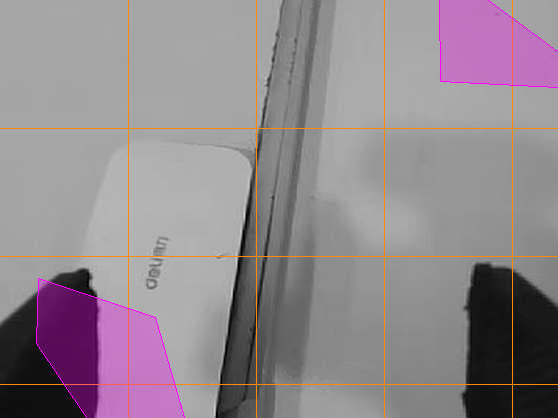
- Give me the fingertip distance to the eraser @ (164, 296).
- about 17.3 cm
